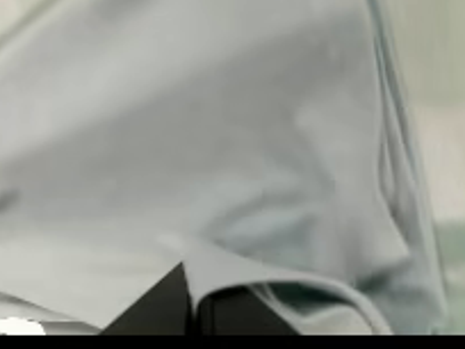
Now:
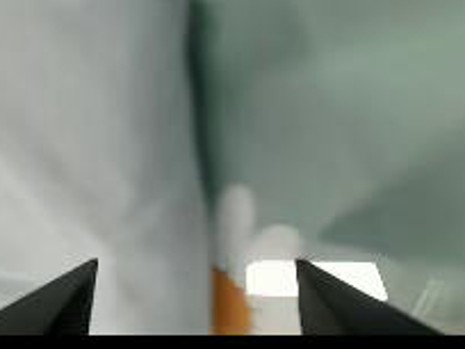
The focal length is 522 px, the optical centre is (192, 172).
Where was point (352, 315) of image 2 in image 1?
on the gripper
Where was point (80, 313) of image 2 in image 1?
on the gripper
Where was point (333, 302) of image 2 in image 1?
on the gripper
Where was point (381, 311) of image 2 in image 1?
on the gripper
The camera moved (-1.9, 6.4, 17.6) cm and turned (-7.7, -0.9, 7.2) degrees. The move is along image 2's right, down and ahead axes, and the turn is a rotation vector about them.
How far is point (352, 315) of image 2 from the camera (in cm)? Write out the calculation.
Match in image 1: it moves with the camera, so can't triangulate
Depth ≈ 14.7 cm
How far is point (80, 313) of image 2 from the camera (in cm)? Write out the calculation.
Match in image 1: it moves with the camera, so can't triangulate
Depth ≈ 17.5 cm
